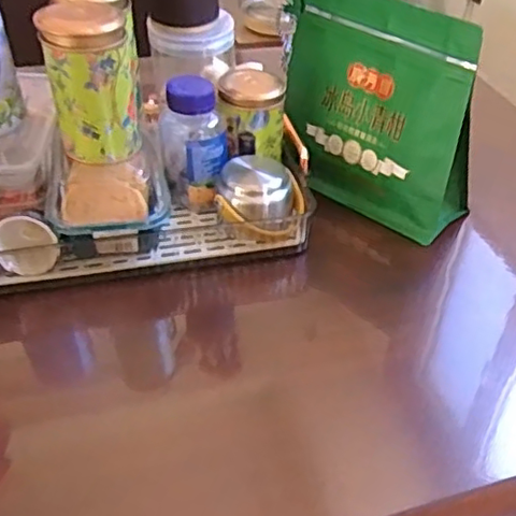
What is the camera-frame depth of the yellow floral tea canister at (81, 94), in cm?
53.2
